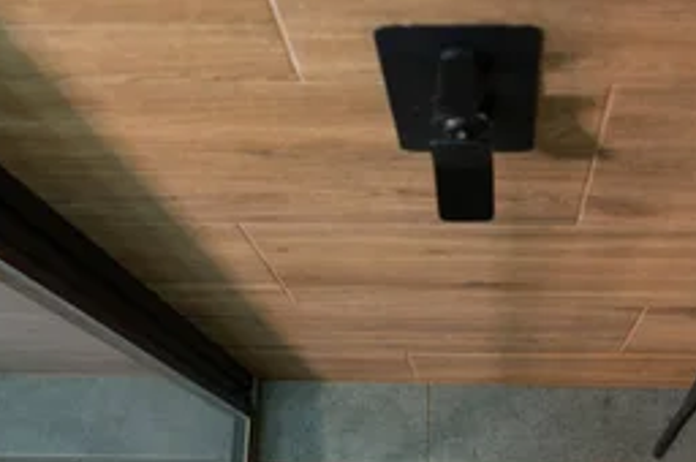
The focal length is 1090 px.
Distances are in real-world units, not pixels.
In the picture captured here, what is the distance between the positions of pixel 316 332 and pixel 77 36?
1189mm

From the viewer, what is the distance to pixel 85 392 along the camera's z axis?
167 centimetres

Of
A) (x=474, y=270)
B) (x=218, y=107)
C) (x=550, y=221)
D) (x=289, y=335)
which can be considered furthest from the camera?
(x=289, y=335)

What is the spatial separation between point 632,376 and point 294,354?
2.45 feet

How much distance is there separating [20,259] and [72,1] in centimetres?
52

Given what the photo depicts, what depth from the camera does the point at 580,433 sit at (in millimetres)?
2486

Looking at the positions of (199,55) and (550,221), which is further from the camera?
(550,221)

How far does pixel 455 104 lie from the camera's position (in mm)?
909

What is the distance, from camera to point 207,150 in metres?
1.19

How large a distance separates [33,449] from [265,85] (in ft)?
2.43

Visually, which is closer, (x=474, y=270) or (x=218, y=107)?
(x=218, y=107)

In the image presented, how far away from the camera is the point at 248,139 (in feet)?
3.78

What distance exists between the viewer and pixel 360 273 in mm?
1649

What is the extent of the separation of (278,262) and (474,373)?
938 mm

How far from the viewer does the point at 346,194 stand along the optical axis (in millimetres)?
1306

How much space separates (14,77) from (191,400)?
1.22 m

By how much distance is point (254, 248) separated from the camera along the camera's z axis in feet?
5.06

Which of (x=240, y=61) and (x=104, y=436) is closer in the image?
(x=240, y=61)

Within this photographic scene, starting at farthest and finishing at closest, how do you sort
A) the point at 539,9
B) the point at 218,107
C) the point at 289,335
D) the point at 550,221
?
the point at 289,335 → the point at 550,221 → the point at 218,107 → the point at 539,9

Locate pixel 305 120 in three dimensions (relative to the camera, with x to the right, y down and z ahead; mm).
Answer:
(-40, -109, 1096)

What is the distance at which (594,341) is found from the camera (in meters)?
2.04

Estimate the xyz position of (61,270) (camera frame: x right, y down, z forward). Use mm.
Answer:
(-363, 52, 1441)

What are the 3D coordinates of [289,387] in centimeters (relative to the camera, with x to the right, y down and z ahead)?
(-14, 37, 260)
